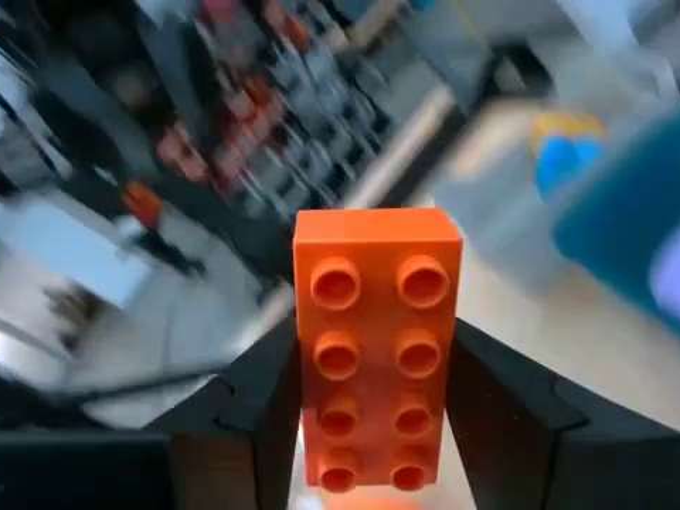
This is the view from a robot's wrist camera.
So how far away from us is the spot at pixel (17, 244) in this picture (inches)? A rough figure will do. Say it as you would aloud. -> one hundred seventy-three inches
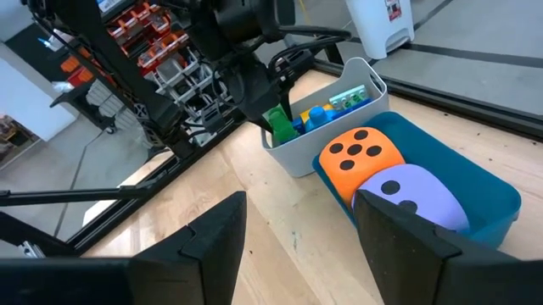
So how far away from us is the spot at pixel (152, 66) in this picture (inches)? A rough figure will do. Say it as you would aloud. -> eighty-two inches
